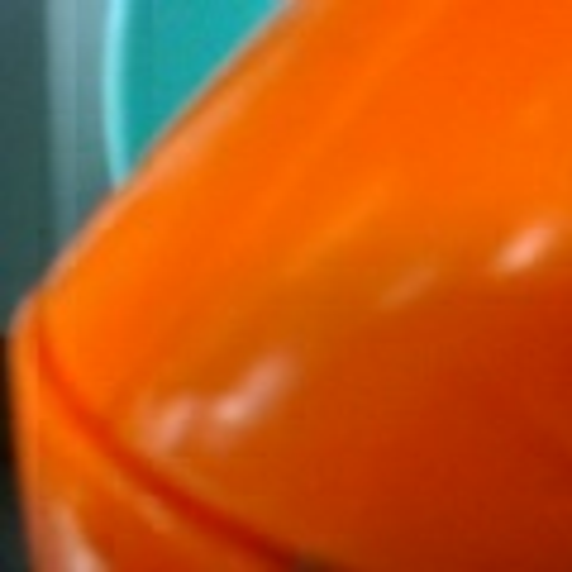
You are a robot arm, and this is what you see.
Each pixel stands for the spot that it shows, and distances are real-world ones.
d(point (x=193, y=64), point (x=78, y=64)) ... 1.5 inches
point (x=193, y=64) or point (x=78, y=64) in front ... point (x=193, y=64)
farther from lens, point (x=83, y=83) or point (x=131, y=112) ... point (x=83, y=83)
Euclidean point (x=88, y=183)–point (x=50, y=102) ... 0.6 inches
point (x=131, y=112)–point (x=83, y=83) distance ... 1.2 inches
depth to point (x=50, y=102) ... 5.1 inches
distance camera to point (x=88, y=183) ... 5.1 inches
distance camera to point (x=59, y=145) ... 5.1 inches
